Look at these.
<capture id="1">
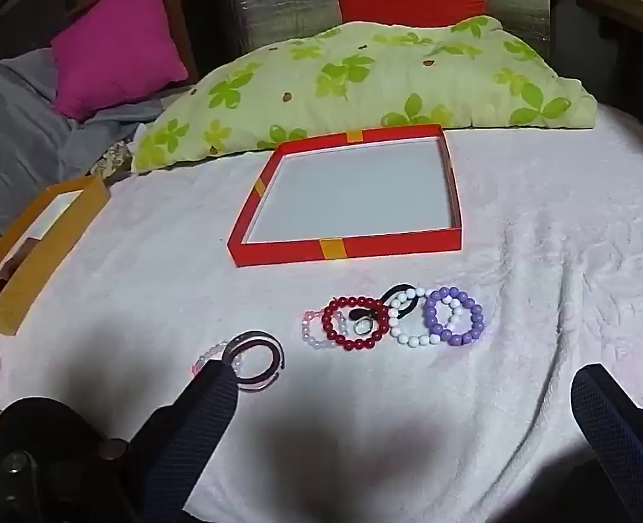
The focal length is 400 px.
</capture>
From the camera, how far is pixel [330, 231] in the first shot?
Somewhere near 48.5 centimetres.
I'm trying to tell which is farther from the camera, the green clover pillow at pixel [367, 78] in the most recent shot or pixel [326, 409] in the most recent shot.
Looks like the green clover pillow at pixel [367, 78] in the most recent shot.
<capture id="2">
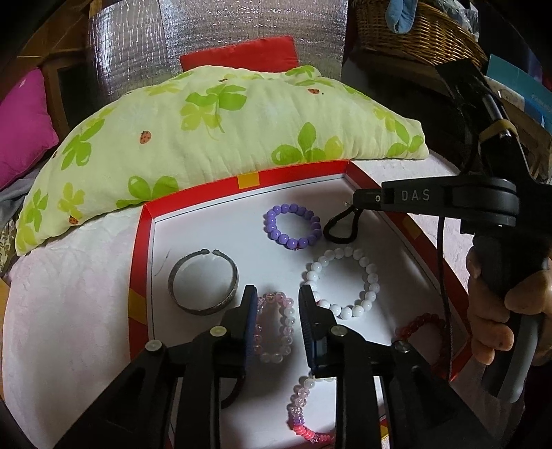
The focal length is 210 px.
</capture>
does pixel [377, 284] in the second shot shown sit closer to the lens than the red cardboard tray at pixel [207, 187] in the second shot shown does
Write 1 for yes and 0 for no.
1
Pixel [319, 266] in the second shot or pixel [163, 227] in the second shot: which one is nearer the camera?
Looks like pixel [319, 266] in the second shot.
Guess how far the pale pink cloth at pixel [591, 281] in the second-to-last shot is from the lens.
34.0 centimetres, roughly.
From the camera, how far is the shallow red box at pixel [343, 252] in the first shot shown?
The depth is 43.7 centimetres.
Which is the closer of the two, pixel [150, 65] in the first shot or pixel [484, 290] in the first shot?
Pixel [484, 290] in the first shot sits closer.
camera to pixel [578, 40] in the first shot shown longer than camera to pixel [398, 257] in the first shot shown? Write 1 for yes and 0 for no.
1
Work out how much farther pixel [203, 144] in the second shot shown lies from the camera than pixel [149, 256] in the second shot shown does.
Estimated 5.6 centimetres.
